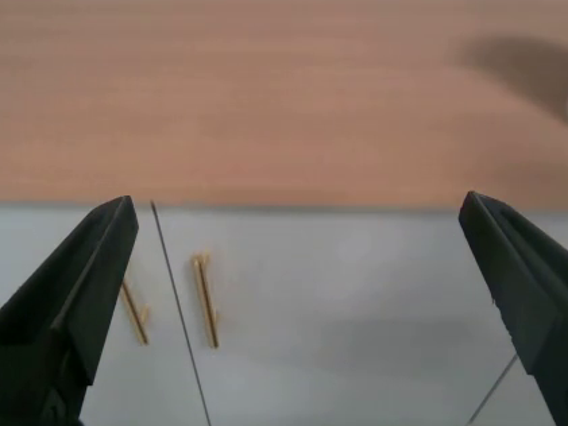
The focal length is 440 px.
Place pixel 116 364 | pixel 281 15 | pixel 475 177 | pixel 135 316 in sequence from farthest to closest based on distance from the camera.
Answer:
pixel 281 15 > pixel 116 364 > pixel 135 316 > pixel 475 177

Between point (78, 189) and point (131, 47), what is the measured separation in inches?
12.25

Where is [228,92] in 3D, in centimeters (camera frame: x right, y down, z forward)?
(-6.2, -13.3, 48.8)

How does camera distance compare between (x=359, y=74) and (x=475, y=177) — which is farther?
(x=359, y=74)

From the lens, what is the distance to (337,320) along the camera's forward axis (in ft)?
1.662

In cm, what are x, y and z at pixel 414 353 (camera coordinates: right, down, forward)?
(16.7, 18.0, 56.3)

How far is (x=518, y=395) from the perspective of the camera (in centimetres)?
65.6

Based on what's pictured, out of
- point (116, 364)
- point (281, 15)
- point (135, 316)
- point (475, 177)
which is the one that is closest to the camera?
point (475, 177)

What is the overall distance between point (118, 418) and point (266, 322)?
41.6 cm

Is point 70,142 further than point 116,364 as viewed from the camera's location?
No

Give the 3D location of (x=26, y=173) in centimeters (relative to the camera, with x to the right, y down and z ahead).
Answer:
(-22.1, -3.4, 36.9)

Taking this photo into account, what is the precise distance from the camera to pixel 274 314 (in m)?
0.497

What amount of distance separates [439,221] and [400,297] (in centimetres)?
11.9

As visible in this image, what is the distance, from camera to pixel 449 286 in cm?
45.9

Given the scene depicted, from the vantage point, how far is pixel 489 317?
500 millimetres

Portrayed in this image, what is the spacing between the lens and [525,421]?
2.426ft

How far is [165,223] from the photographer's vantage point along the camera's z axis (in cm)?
38.9

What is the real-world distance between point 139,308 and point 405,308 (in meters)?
0.296

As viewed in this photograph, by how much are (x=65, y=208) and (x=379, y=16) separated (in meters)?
0.564

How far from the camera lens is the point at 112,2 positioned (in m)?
0.755

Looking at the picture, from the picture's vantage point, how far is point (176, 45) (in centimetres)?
59.4

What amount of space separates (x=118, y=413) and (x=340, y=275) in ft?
1.664

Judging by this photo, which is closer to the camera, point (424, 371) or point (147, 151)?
point (147, 151)
